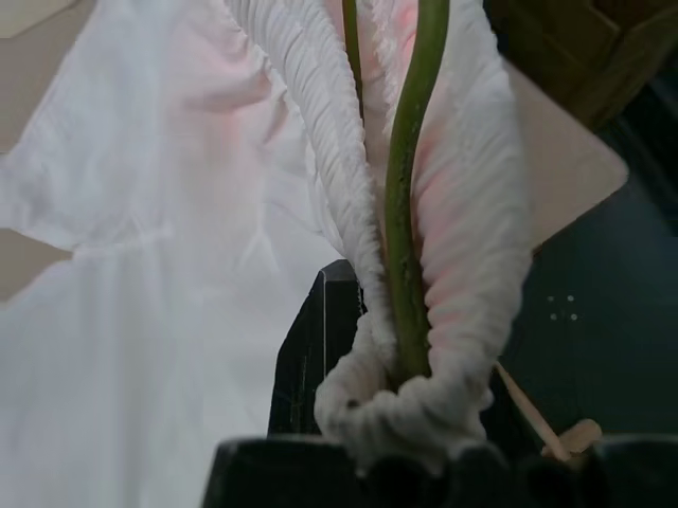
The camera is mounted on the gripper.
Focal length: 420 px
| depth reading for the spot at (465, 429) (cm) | 6.5 |
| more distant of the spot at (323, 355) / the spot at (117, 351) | spot at (117, 351) |
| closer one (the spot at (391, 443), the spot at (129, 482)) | spot at (391, 443) |
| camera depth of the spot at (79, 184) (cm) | 27.1 |
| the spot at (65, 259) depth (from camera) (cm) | 26.0 |
